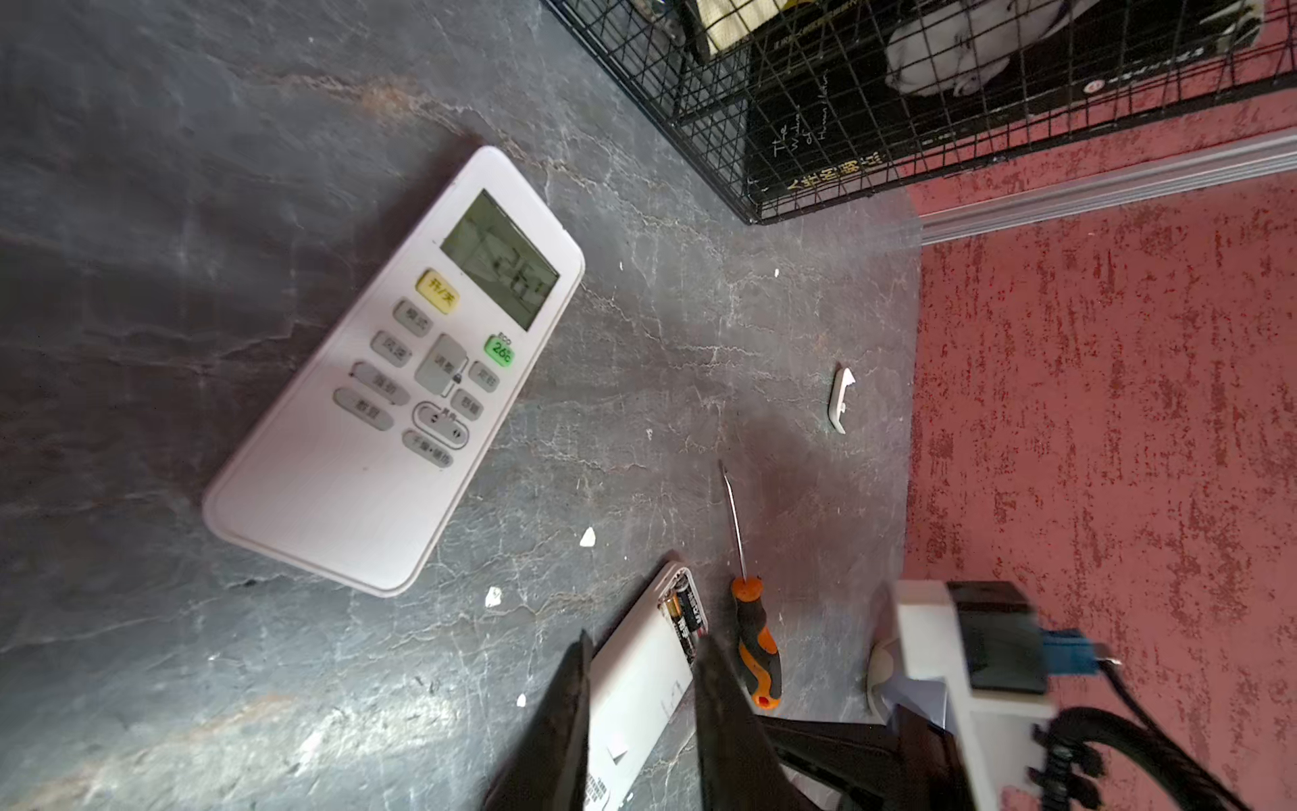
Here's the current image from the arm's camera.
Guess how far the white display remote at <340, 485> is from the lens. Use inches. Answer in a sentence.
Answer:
Relative to the camera, the white display remote at <340, 485> sits at a depth of 4.7 in.
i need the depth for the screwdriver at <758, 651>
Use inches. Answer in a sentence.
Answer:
The screwdriver at <758, 651> sits 11.3 in from the camera.
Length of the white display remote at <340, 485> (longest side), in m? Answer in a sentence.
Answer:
The maximum extent of the white display remote at <340, 485> is roughly 0.129 m.
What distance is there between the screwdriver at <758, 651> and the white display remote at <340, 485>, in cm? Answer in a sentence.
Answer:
distance from the screwdriver at <758, 651> to the white display remote at <340, 485> is roughly 26.0 cm
